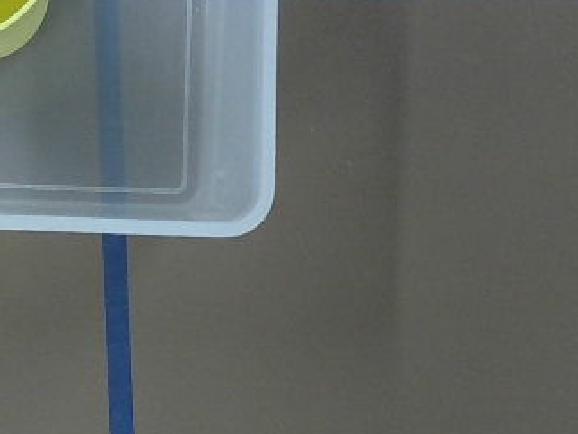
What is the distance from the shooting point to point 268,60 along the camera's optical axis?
0.842 feet

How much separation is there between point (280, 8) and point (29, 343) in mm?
175

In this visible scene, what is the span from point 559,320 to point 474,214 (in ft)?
0.202

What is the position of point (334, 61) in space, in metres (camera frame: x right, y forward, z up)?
(0.019, 0.361, 0.066)

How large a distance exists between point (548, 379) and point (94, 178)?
218 millimetres

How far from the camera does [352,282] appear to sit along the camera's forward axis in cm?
36.3

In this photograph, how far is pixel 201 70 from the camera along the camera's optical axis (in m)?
0.347

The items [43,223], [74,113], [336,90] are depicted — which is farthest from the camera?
[336,90]

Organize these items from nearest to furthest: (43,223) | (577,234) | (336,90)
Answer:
1. (43,223)
2. (336,90)
3. (577,234)

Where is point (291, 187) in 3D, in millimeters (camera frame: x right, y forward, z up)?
(1, 357, 12)

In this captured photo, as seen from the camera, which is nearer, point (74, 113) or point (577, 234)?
point (74, 113)

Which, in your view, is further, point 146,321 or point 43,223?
point 146,321

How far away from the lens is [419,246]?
369mm

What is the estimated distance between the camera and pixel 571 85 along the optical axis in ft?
1.263

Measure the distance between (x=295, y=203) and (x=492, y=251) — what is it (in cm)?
9.1

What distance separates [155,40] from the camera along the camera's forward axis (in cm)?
34.3

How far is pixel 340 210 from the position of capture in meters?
0.361

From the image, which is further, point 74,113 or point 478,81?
point 478,81

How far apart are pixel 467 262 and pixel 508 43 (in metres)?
0.097

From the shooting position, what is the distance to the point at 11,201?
1.070 ft

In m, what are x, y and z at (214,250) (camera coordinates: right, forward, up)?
(-0.031, 0.349, -0.014)

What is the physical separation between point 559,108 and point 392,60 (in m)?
0.078

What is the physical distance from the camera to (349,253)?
1.189 ft
